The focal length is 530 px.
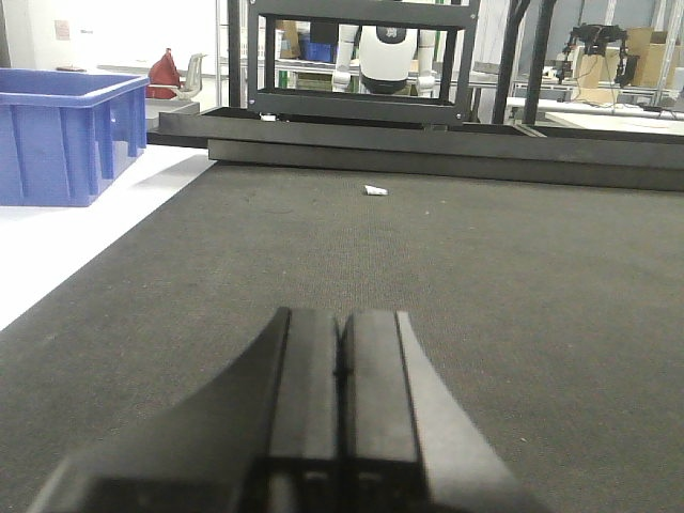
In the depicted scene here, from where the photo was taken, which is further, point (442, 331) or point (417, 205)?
point (417, 205)

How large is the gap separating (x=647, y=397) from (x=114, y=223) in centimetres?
63.3

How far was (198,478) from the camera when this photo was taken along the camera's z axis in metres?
0.061

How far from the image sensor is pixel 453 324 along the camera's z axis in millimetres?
440

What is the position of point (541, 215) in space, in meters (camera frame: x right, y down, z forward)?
(0.300, -0.021, 0.760)

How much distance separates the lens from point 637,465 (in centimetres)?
29.8

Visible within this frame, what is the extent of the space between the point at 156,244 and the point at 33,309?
168 millimetres

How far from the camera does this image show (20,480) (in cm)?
26.2

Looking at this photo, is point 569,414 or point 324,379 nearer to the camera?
point 324,379

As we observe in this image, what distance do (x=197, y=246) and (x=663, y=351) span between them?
17.62 inches

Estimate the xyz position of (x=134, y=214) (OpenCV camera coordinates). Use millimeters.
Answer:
(-284, -22, 753)

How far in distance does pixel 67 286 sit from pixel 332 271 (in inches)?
9.63

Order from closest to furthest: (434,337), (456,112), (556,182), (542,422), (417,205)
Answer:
(542,422) < (434,337) < (417,205) < (556,182) < (456,112)

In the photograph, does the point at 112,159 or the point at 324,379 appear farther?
the point at 112,159

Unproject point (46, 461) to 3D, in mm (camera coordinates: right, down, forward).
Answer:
(-150, 122, 276)

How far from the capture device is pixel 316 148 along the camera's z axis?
0.939 m

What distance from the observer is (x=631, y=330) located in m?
0.448

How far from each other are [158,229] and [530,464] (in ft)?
1.583

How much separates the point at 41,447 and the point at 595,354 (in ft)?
1.252

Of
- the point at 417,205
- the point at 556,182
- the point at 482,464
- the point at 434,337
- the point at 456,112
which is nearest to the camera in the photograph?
the point at 482,464

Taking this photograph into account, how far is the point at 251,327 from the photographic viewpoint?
420mm

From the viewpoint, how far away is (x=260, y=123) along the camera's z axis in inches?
36.40

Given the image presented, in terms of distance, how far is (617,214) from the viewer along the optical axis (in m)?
0.789
